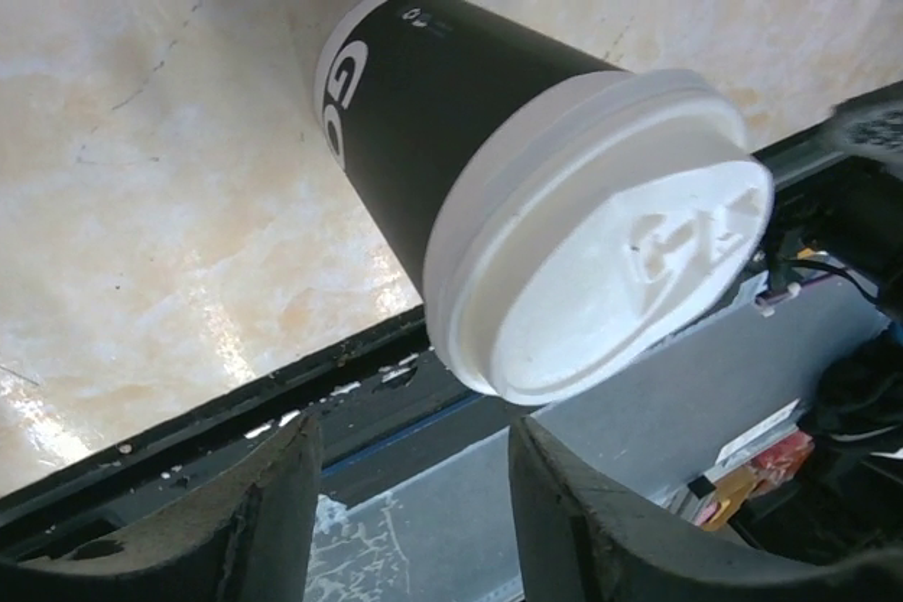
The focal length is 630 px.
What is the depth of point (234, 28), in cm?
18.0
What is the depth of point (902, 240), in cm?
39.3
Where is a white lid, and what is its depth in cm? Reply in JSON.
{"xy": [580, 267], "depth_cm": 12.7}
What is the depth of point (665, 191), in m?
0.120
